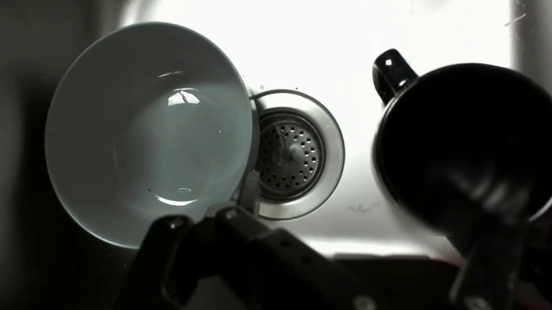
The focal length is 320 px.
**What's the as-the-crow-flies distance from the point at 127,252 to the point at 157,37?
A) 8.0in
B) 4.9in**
A

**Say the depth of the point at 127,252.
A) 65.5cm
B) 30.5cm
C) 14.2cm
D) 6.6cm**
B

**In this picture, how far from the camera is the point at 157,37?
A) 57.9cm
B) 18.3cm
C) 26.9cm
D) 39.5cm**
C

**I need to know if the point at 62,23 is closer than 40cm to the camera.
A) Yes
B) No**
A

